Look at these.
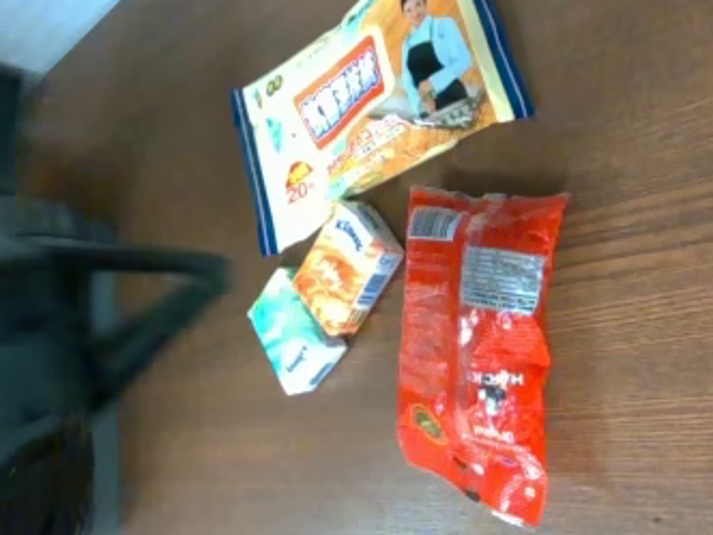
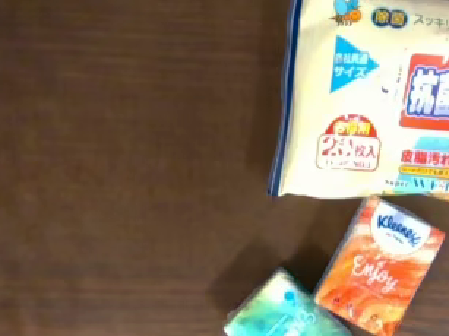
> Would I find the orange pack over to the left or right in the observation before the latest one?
Right
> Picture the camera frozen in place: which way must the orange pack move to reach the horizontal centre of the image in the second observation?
Left
